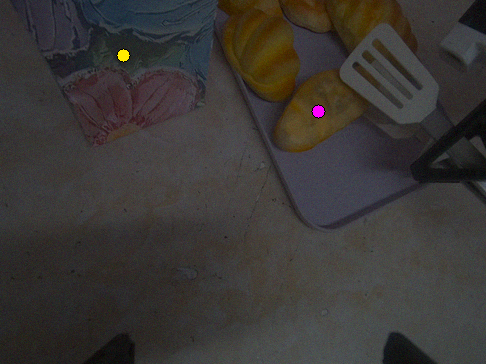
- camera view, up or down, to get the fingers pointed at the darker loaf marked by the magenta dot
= up
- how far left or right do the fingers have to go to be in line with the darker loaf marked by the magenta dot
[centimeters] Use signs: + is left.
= -6
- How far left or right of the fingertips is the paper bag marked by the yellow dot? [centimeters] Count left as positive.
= 8
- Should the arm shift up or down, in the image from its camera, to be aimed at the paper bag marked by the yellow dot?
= up
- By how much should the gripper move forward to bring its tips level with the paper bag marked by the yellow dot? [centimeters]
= 12
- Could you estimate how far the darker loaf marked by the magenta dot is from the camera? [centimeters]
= 25
